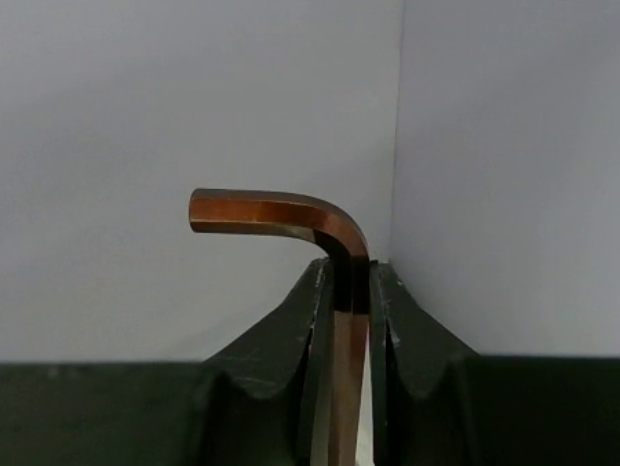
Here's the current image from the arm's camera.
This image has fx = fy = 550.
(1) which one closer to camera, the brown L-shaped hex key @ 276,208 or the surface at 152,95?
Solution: brown L-shaped hex key @ 276,208
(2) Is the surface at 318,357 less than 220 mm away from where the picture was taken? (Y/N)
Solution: Y
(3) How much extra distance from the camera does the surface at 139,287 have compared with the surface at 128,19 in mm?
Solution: 131
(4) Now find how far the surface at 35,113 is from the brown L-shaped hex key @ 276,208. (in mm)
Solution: 172
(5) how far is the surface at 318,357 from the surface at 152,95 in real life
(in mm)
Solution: 212
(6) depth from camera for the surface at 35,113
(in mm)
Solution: 251
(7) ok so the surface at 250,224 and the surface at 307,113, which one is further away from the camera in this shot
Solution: surface at 307,113
